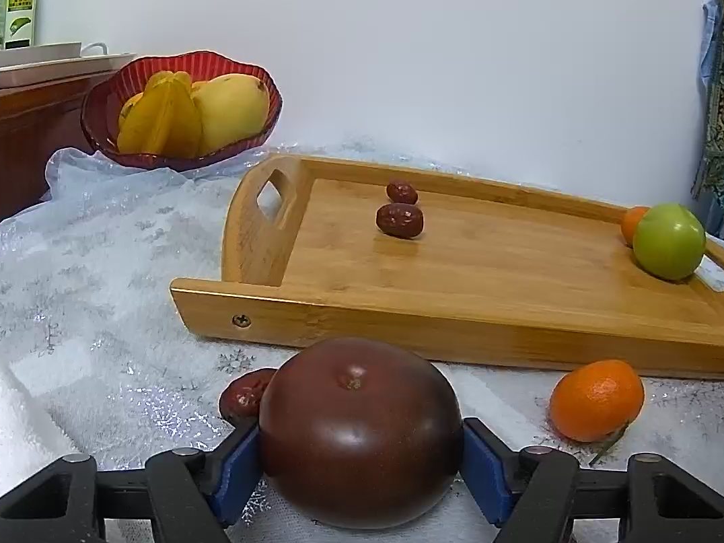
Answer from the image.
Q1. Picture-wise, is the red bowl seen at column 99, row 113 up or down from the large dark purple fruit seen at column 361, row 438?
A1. Up

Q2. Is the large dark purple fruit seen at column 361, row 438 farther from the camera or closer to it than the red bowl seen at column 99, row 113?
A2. Closer

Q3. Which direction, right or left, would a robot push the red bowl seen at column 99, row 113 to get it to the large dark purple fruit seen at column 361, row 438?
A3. Right

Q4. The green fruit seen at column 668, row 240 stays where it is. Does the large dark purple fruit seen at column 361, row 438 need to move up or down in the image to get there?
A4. Up

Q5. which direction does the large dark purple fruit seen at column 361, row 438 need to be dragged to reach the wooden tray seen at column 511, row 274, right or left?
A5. Right

